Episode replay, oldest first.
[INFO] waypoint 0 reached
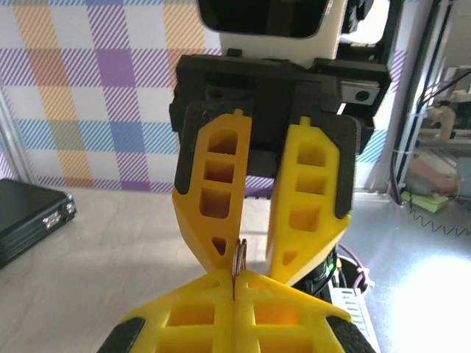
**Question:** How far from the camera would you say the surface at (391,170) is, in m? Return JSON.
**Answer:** {"answer_m": 0.707}

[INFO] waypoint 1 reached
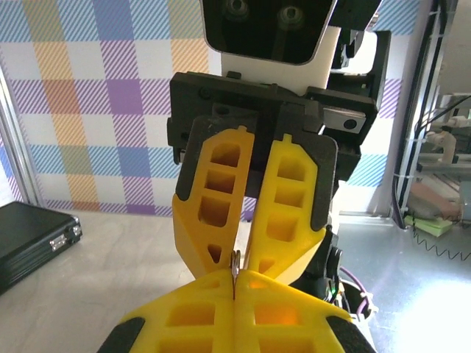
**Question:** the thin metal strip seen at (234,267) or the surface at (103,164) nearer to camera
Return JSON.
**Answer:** {"answer": "thin metal strip seen at (234,267)"}

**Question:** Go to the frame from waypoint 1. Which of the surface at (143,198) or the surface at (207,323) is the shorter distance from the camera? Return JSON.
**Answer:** {"answer": "surface at (207,323)"}

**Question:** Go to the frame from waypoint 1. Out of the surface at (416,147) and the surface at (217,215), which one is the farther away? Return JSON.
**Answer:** {"answer": "surface at (416,147)"}

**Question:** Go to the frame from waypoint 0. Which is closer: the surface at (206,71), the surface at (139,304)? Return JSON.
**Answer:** {"answer": "surface at (206,71)"}

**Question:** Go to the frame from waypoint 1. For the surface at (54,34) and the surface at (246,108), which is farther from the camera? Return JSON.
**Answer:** {"answer": "surface at (54,34)"}

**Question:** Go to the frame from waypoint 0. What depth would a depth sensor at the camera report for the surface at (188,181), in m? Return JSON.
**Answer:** {"answer_m": 0.104}

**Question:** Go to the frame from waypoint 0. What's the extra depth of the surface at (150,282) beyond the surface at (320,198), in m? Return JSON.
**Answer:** {"answer_m": 0.383}

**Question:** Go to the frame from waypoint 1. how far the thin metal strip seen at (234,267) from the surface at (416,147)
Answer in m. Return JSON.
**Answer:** {"answer_m": 0.715}

